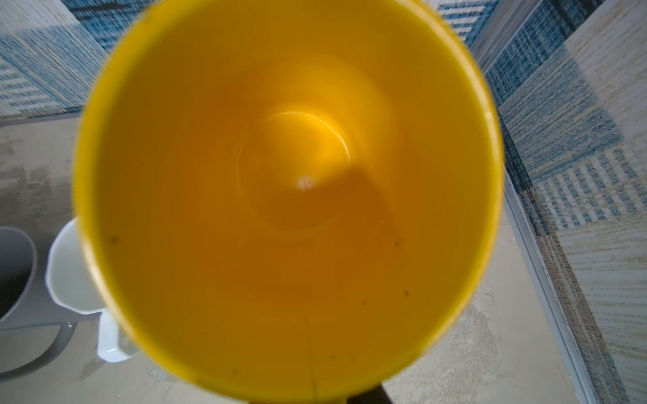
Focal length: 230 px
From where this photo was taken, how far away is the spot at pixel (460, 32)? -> Somewhere near 14.1 in.
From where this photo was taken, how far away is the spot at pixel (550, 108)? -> Somewhere near 11.8 in.
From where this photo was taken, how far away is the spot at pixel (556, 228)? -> Somewhere near 12.2 in.
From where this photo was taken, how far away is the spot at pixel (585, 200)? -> Somewhere near 10.7 in.
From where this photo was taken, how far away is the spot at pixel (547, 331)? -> Somewhere near 10.4 in.
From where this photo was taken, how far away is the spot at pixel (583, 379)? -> Somewhere near 11.1 in.
